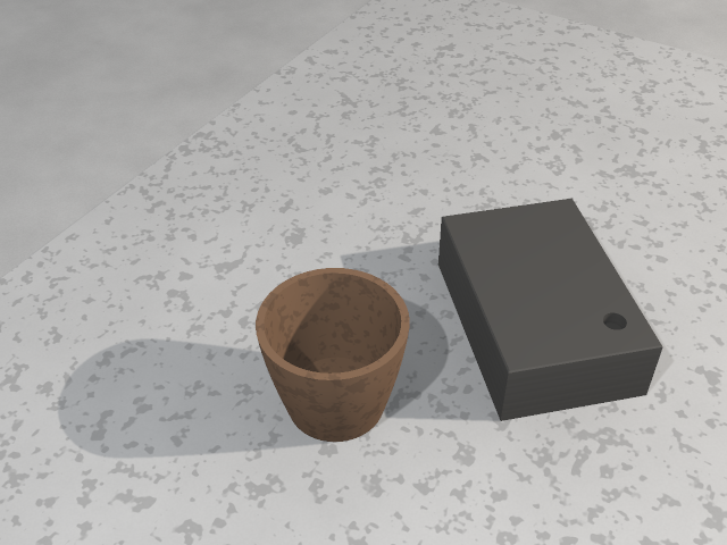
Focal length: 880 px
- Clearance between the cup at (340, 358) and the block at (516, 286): 2.9 cm
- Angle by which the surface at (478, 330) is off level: 90°
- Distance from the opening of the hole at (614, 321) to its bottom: 0.5 cm
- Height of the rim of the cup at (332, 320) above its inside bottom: 3.4 cm
